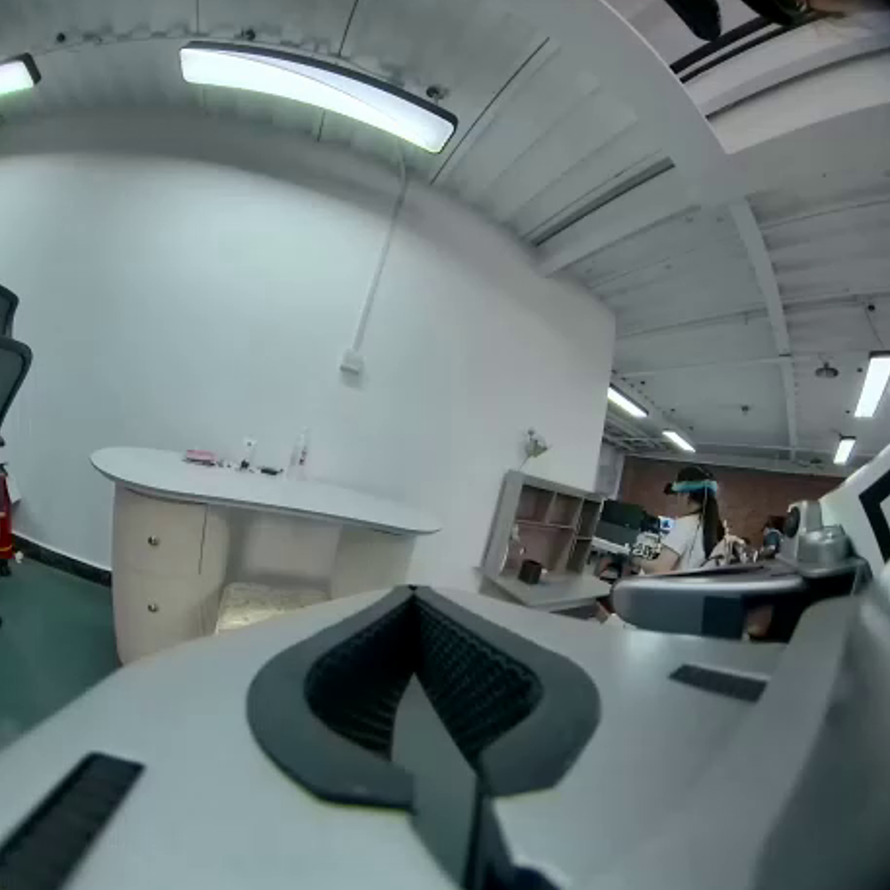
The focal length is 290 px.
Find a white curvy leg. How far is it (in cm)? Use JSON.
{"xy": [372, 559], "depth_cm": 96.6}
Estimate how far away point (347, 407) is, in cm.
133.7
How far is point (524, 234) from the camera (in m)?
1.640
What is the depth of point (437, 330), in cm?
148.1
